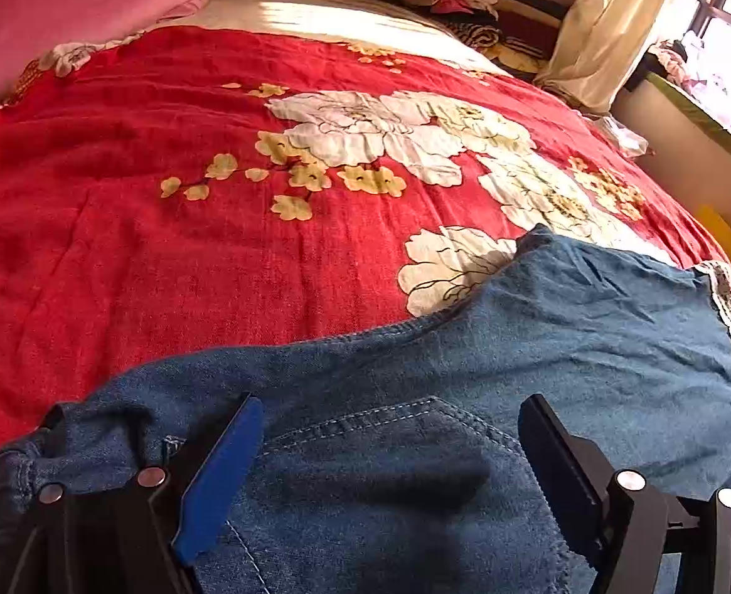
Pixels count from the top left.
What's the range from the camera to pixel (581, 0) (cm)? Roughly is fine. 123 cm
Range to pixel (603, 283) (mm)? 200 mm
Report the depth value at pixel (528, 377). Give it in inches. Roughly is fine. 6 in
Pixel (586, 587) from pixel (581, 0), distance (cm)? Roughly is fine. 213 cm
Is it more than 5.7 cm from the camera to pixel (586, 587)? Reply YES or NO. YES
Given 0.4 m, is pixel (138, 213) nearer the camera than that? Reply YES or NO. YES
